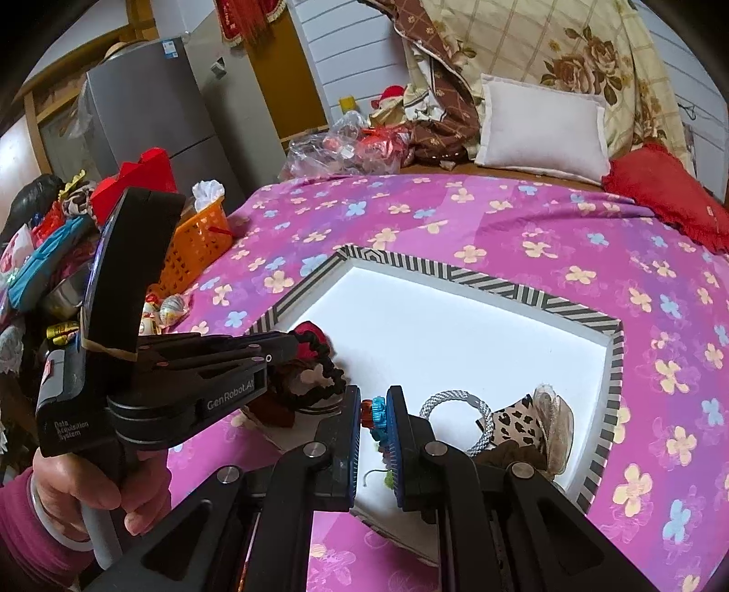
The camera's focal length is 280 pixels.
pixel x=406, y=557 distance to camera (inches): 5.4
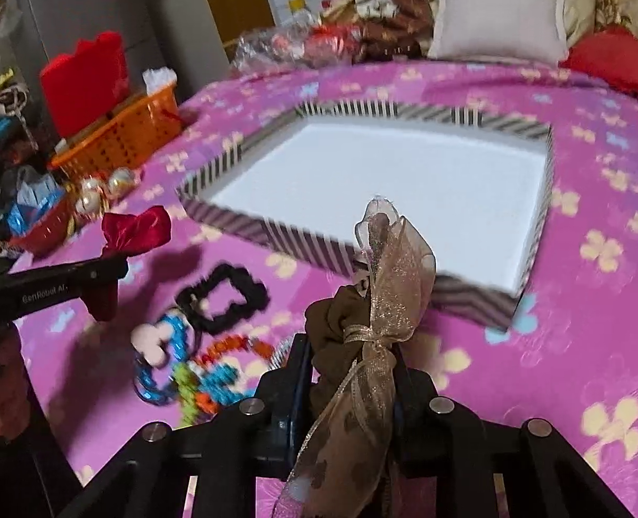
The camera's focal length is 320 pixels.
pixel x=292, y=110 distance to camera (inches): 16.1
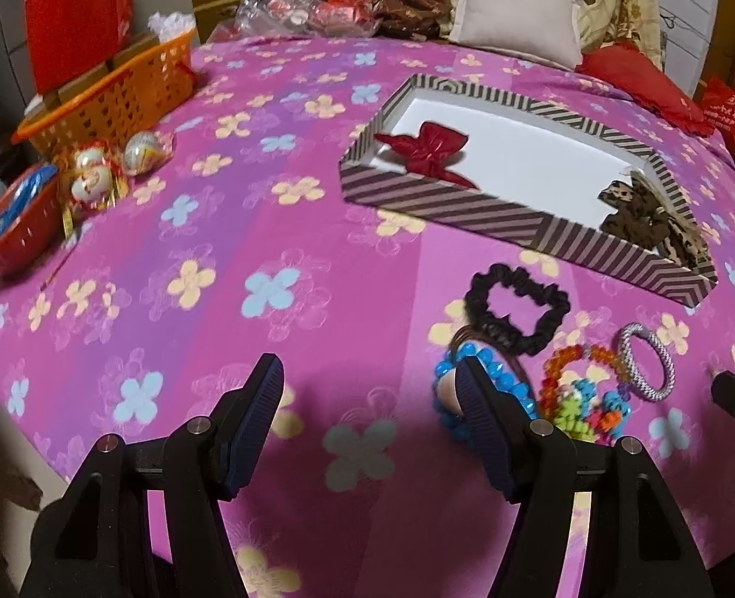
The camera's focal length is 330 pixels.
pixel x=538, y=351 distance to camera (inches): 6.6
